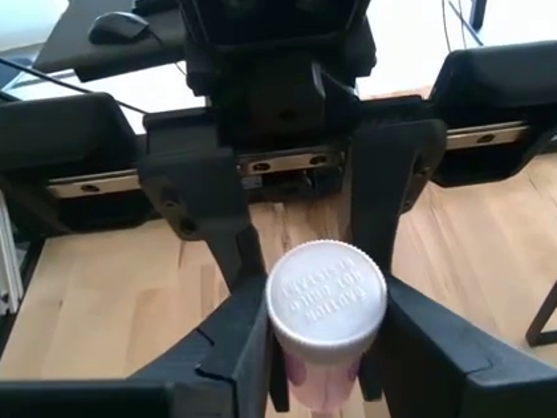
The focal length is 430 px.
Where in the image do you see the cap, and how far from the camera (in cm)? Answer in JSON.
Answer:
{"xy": [326, 293], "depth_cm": 9.0}

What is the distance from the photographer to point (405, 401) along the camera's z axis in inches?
3.12

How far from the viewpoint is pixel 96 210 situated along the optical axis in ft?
0.518

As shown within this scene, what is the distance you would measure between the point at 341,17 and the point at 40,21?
3.516 m

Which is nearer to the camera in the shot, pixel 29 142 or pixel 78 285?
pixel 29 142

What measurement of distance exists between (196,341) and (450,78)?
0.407 feet

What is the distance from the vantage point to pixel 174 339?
42.6 centimetres

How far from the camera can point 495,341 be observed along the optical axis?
0.069 metres

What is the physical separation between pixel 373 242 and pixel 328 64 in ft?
0.197

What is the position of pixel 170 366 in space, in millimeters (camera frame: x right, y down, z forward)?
(-15, 23, 61)

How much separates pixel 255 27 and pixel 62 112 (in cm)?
6.2

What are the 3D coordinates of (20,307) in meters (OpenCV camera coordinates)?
(-0.295, 0.112, 0.487)

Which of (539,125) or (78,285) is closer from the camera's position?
(539,125)

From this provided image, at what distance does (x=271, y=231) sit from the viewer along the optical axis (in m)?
0.504

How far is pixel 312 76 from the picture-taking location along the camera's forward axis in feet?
0.444

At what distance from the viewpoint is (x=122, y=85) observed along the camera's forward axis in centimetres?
82.2

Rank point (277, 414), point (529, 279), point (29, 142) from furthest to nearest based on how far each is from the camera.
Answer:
point (529, 279) > point (277, 414) > point (29, 142)

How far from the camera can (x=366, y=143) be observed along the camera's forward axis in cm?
14.1
